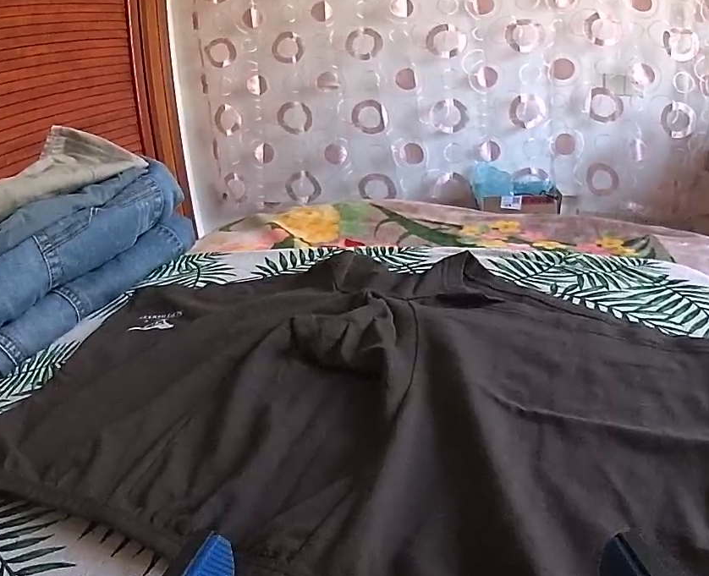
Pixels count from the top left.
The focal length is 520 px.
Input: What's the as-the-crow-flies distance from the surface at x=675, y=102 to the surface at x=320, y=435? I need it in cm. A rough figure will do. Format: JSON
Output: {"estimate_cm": 198}
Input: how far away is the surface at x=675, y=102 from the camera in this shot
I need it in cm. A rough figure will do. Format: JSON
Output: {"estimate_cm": 160}
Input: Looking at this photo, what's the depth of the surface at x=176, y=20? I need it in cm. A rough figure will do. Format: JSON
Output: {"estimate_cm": 198}
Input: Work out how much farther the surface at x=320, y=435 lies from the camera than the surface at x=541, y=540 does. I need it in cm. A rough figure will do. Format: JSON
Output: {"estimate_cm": 7}
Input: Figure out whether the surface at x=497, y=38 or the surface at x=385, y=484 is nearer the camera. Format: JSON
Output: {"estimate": "surface at x=385, y=484"}
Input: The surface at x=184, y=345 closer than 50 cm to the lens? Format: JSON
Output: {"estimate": true}
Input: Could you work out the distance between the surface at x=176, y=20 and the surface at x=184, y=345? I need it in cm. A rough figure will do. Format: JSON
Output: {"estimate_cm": 219}
